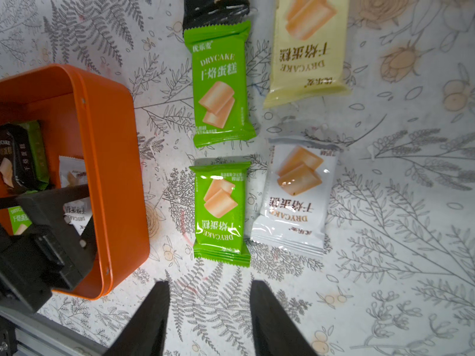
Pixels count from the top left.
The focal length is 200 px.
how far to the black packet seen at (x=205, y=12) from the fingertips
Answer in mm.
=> 175 millimetres.
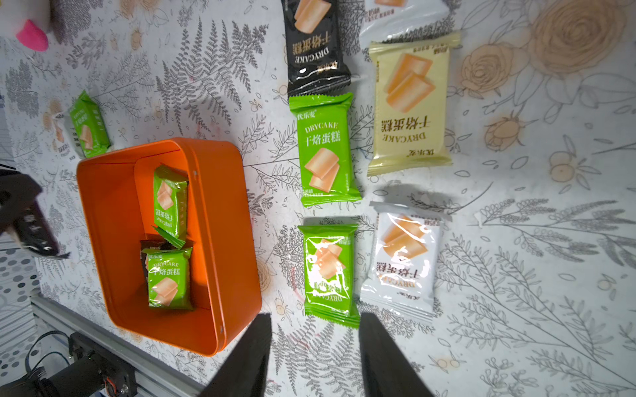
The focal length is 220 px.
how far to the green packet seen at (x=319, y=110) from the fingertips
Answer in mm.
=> 135 millimetres.
